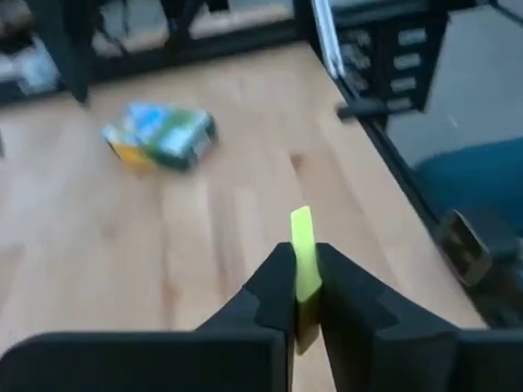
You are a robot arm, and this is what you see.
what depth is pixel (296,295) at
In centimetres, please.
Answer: About 8.7 cm
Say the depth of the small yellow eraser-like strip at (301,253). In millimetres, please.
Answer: About 99 mm
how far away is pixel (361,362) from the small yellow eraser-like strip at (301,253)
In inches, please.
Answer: About 1.5 in
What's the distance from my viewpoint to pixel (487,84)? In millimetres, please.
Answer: About 1812 mm
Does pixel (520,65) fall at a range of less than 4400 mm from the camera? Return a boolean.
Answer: True
